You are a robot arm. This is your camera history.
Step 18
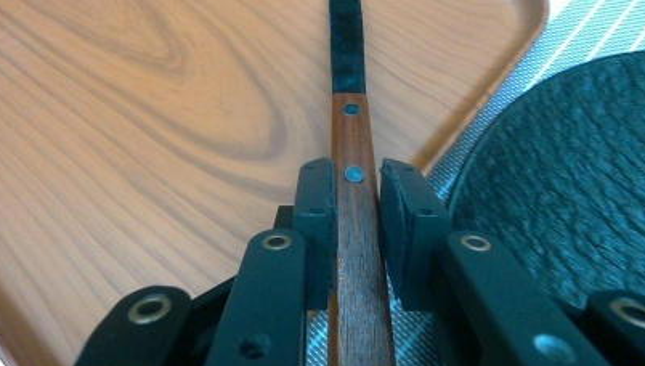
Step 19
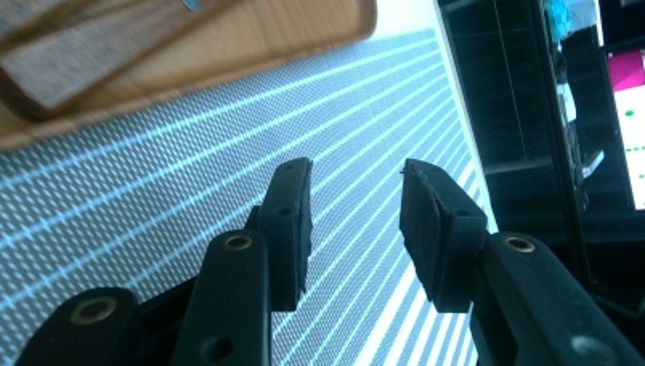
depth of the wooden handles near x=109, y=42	95 mm
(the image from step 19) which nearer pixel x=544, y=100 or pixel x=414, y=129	Pixel x=414, y=129
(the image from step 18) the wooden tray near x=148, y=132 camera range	155 mm
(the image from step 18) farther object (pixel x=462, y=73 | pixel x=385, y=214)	Pixel x=462, y=73
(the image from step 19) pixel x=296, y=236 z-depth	73 mm
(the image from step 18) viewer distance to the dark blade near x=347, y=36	155 mm
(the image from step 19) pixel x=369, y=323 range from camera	198 mm
